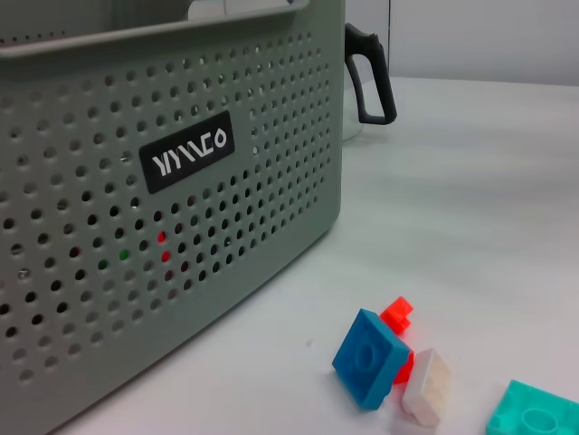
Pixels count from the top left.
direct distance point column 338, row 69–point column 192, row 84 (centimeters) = 14
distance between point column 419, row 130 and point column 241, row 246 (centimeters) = 38
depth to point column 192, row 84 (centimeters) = 25
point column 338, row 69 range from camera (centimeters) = 36
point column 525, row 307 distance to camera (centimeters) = 30
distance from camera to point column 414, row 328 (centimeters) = 29
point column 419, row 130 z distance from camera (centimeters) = 62
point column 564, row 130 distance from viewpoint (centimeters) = 59
